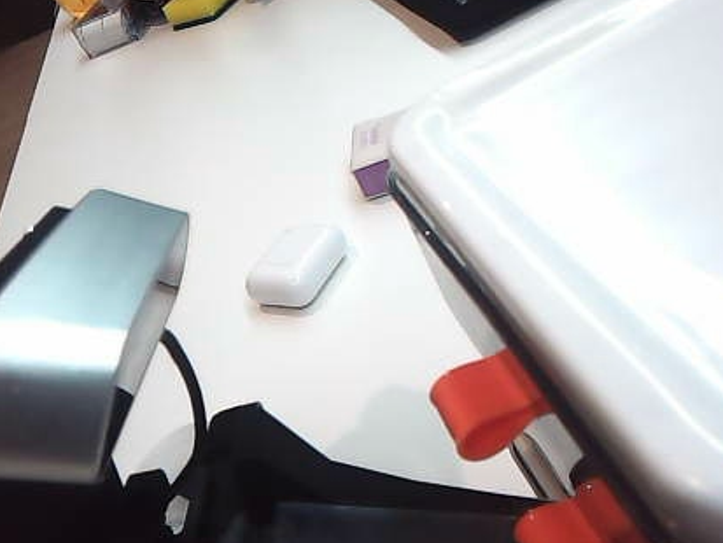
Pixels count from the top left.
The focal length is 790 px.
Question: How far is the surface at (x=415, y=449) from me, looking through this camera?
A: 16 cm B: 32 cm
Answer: B

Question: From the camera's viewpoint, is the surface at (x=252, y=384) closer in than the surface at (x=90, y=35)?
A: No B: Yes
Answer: B

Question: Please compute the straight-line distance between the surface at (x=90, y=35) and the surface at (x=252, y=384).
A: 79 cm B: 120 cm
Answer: A

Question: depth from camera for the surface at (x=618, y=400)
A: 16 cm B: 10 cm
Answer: B

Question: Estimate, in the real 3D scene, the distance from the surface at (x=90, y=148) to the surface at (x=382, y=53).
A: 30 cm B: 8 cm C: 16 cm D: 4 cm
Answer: A

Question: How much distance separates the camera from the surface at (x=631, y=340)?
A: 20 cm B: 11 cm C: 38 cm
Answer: B

